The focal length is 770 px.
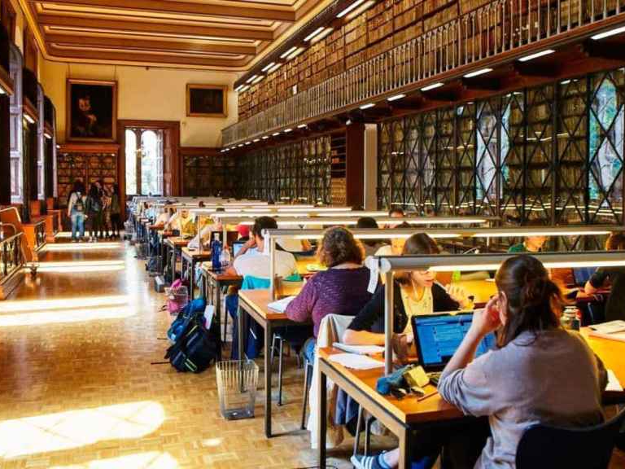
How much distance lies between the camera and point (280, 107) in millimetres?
18347

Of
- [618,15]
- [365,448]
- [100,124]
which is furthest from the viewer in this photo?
[100,124]

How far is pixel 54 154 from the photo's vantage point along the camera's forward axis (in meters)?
20.1

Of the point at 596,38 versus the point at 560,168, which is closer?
the point at 596,38

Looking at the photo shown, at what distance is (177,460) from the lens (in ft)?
12.7

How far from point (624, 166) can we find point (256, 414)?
478cm

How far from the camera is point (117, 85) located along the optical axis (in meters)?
25.3

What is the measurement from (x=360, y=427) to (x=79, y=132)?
22.7 metres

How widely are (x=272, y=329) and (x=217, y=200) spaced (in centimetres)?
1104

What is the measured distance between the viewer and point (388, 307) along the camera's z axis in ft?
9.08

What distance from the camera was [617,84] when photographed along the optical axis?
7701 mm

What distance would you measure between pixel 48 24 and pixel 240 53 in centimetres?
605

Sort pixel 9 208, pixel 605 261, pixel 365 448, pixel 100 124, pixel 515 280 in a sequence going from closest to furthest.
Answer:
1. pixel 515 280
2. pixel 605 261
3. pixel 365 448
4. pixel 9 208
5. pixel 100 124

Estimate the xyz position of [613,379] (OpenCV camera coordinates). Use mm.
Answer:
(1080, 522, 2725)

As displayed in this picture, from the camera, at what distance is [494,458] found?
2.27 meters

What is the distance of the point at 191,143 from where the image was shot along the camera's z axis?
85.7ft

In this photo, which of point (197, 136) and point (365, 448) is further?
point (197, 136)

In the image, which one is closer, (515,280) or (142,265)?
(515,280)

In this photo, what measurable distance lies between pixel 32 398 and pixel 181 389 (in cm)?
94

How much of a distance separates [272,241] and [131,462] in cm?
147

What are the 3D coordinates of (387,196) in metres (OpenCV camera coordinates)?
(1.33, -0.67, 13.60)

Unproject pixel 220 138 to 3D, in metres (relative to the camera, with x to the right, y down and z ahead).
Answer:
(-3.14, -3.26, 26.44)

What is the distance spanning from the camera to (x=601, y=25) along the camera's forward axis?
6631 mm
